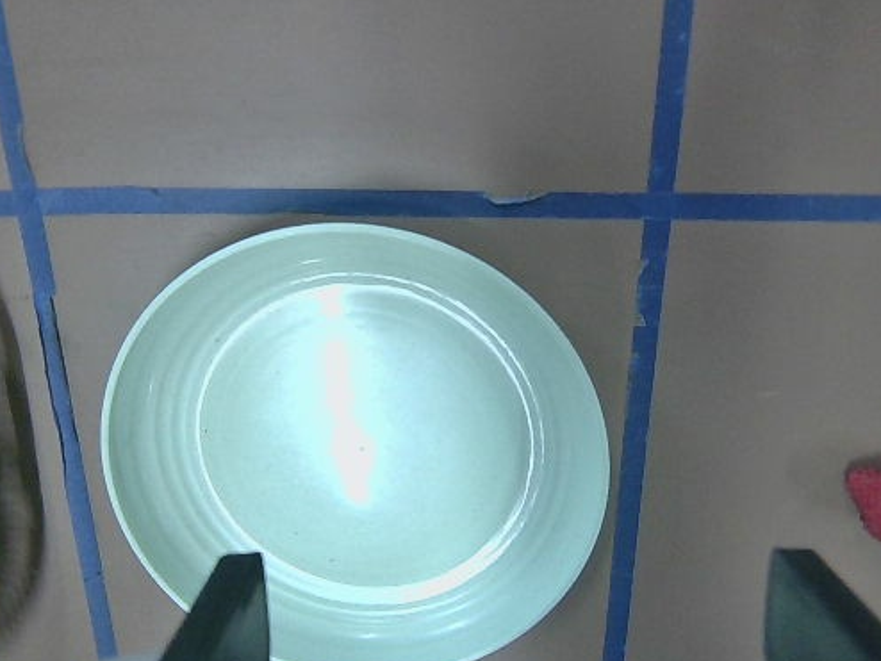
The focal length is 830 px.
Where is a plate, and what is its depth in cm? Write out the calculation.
Pixel: (343, 401)
Endpoints: (139, 319), (574, 578)
Apparent size = √((574 - 139)² + (578 - 319)²) = 506 px
Physical size ≈ 19.4 cm
Depth = focal length × physical size / apparent size = 830 × 19.4 / 506 = 31.8 cm
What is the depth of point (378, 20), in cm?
28.5
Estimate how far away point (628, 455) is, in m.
0.340
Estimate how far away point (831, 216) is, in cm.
30.0
